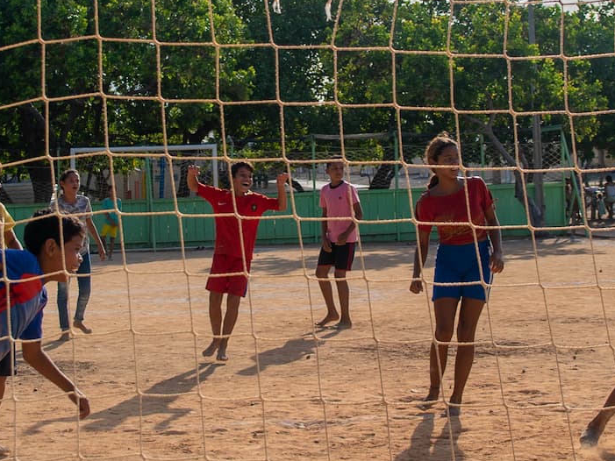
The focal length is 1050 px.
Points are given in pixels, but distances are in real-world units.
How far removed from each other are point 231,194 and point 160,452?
8.89 feet

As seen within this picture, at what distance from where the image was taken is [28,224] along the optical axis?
16.0ft

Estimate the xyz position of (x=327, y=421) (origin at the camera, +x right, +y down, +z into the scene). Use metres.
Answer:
(0.13, 1.15, 6.53)

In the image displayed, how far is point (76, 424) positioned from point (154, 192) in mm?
21653

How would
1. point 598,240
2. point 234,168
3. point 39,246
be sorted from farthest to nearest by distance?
point 598,240
point 234,168
point 39,246

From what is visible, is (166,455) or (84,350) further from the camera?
(84,350)

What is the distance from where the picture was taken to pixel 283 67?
88.6 ft

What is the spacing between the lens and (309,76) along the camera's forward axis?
26715 mm

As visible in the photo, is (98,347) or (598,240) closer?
(98,347)

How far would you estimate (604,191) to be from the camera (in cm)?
2871

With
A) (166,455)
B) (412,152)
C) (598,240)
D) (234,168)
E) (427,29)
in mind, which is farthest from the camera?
(412,152)

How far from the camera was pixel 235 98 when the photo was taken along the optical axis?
89.4 feet

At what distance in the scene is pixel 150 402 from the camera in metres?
7.27

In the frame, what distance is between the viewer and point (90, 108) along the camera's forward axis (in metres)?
22.3

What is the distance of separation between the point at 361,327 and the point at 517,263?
9163 millimetres

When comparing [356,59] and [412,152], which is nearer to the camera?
[356,59]

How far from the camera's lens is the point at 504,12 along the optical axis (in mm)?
4939

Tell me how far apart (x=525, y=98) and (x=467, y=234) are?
65.7ft

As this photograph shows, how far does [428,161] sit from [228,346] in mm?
4117

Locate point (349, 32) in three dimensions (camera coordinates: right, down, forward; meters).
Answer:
(0.90, -4.21, 22.05)

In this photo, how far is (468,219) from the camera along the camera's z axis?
6.14 meters

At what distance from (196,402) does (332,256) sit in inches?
140

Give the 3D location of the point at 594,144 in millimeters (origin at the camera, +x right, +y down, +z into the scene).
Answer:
(10510, -3171, 37857)
